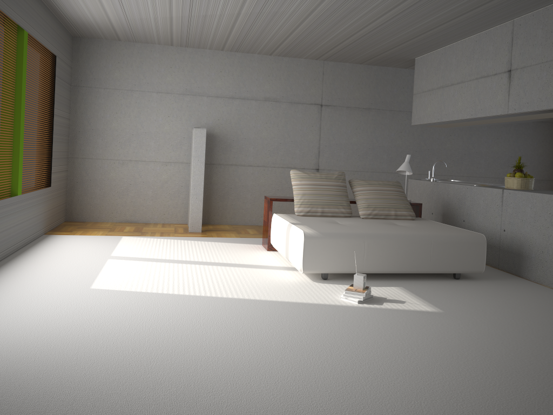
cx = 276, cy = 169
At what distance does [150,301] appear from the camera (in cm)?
401

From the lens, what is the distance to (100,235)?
6.99 m

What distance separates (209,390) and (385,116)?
754 centimetres

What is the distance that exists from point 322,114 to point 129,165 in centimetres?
365

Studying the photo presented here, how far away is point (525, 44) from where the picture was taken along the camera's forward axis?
576 cm

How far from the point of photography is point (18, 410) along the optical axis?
7.41 ft

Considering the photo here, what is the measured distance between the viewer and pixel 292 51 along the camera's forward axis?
834 cm

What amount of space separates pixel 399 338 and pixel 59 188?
19.9 feet

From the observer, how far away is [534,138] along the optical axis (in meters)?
10.0

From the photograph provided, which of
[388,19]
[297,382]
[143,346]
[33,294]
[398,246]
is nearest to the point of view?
[297,382]

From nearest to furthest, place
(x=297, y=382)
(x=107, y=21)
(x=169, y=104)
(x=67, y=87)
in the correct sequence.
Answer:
(x=297, y=382) < (x=107, y=21) < (x=67, y=87) < (x=169, y=104)

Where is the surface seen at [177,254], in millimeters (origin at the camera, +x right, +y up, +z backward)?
(-1229, -1059, -5955)

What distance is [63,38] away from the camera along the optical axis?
7411 millimetres

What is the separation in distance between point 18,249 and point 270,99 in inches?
191

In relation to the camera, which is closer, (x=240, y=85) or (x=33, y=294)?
(x=33, y=294)

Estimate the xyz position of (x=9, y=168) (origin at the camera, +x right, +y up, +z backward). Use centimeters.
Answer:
(-311, 0, -556)

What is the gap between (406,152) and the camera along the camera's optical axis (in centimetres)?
942

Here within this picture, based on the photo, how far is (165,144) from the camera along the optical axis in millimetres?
8458

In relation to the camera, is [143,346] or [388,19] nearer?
[143,346]

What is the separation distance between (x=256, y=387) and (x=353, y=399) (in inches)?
20.6

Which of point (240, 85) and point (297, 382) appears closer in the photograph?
point (297, 382)

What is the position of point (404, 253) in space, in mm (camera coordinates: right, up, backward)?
(1377, -900, -5125)

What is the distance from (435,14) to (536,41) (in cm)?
120
